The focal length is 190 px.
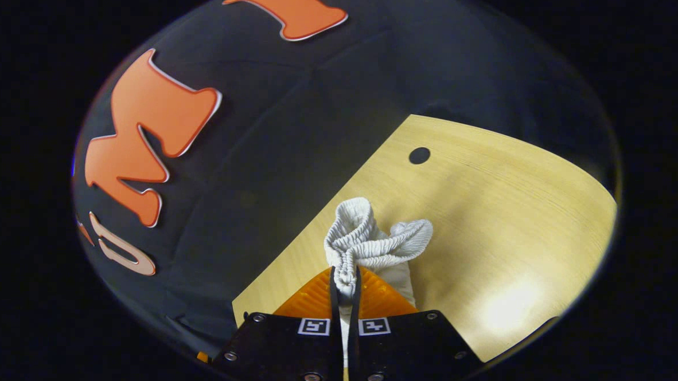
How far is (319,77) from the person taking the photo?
0.349m

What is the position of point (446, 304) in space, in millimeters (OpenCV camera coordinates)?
(172, 210, 204)

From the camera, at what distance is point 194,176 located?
0.342m

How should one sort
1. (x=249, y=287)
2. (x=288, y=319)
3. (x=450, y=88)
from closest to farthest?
(x=288, y=319), (x=450, y=88), (x=249, y=287)

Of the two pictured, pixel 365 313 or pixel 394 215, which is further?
pixel 394 215

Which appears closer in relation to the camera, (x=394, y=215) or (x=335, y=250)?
(x=335, y=250)

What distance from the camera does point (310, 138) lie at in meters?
0.445

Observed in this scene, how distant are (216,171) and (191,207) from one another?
0.483ft

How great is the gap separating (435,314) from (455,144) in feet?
1.469

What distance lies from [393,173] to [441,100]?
381 mm

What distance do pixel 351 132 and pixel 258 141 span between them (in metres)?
0.252

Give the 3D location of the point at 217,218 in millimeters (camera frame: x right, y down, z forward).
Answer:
(-345, 90, 436)

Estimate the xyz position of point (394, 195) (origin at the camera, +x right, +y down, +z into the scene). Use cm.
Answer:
(13.0, 1.2, 42.0)

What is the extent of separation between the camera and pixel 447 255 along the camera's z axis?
259 millimetres

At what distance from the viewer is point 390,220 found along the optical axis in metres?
0.383

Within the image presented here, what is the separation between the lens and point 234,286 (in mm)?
573

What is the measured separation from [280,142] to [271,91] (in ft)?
0.461

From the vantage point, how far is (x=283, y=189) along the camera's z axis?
1.609 feet

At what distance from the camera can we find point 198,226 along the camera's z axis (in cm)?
41.4

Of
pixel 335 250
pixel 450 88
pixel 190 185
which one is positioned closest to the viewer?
pixel 335 250

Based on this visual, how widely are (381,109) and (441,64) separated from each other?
0.980 feet

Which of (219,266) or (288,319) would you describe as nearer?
(288,319)

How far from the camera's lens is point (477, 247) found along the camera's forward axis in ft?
0.751
